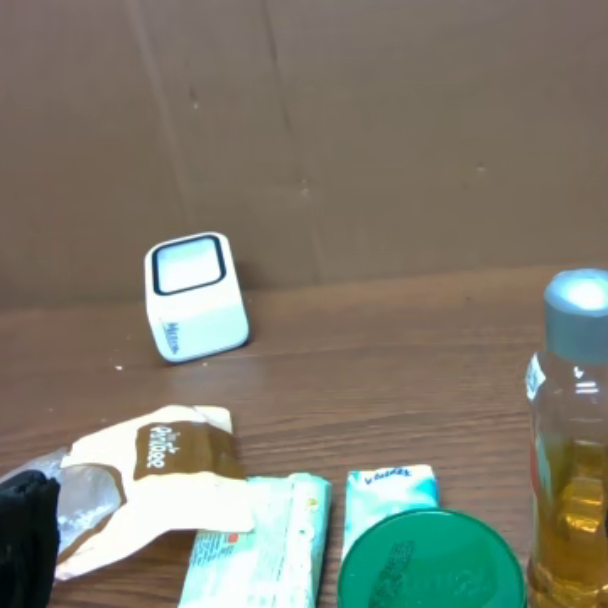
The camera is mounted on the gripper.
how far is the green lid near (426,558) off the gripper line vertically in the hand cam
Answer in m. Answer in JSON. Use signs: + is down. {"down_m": 0.095}
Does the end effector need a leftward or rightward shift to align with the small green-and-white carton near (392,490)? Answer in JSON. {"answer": "right"}
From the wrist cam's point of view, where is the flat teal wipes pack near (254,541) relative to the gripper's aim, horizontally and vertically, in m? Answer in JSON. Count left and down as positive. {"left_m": 0.050, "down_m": 0.164}
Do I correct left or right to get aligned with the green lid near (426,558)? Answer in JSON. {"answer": "right"}
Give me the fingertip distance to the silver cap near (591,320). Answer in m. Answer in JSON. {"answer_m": 0.130}
